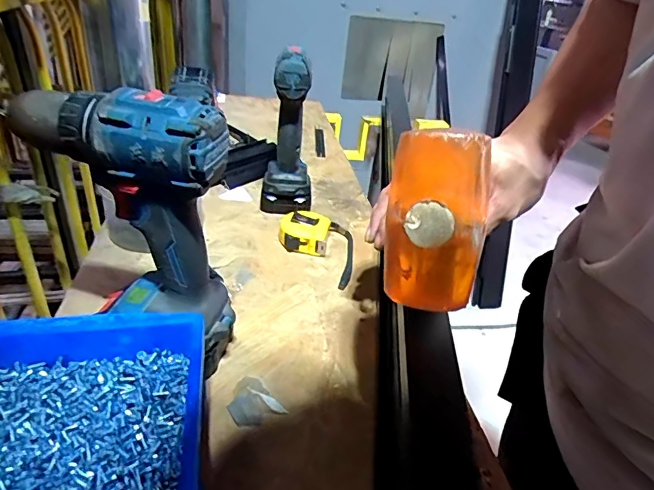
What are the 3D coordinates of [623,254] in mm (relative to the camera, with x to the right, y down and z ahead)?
(175, 6, 267)

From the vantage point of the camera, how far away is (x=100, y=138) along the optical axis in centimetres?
28.7

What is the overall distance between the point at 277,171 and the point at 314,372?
314 millimetres

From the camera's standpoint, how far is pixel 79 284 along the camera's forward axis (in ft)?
1.576

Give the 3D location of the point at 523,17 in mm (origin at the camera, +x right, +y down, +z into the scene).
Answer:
(747, -865, 1714)

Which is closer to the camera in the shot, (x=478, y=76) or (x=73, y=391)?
(x=73, y=391)

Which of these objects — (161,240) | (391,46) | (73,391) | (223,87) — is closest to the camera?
(73,391)

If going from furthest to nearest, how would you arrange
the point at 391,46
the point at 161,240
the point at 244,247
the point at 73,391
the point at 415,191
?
the point at 391,46 → the point at 244,247 → the point at 161,240 → the point at 73,391 → the point at 415,191

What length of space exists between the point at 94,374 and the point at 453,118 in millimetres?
1945

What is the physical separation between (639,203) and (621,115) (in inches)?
2.15

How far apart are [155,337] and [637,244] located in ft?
1.026

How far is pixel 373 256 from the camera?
0.569 meters

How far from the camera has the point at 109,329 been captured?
0.310 meters

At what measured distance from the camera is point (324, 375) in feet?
1.324

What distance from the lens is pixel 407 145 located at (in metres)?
0.267

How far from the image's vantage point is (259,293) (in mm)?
493

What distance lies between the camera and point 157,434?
0.893ft

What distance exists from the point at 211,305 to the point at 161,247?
6.7cm

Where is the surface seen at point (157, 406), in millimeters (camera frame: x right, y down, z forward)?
(-108, 103, 288)

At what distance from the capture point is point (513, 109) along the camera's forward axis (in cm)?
181.2

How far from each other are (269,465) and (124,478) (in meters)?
0.107

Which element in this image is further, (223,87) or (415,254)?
(223,87)

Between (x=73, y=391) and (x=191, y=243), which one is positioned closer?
(x=73, y=391)
